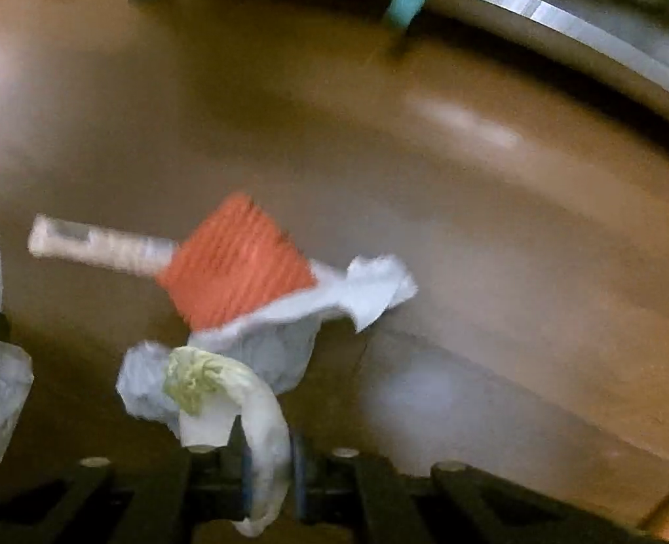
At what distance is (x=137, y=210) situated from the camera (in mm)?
344

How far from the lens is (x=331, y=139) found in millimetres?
346

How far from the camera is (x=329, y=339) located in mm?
321

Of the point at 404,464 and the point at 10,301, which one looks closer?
the point at 404,464

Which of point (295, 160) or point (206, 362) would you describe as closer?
point (206, 362)

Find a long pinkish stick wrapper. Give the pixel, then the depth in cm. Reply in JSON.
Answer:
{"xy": [101, 247], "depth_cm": 33.9}

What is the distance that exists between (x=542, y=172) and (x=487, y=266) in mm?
87

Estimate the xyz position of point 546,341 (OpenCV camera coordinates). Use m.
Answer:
(0.148, 0.045, 0.314)

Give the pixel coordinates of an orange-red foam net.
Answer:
(239,270)

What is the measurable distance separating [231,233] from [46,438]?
21.9cm

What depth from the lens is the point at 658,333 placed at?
0.310m

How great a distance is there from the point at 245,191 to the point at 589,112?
281 mm

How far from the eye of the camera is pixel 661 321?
31.1 centimetres

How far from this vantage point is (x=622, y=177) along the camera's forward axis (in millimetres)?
332

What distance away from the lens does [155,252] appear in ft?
1.101

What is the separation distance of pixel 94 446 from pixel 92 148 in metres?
0.239

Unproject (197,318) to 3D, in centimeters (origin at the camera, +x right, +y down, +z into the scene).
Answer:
(-8.6, 2.9, 29.9)

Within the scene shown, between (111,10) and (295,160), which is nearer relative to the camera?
(295,160)

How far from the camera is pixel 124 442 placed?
314 millimetres
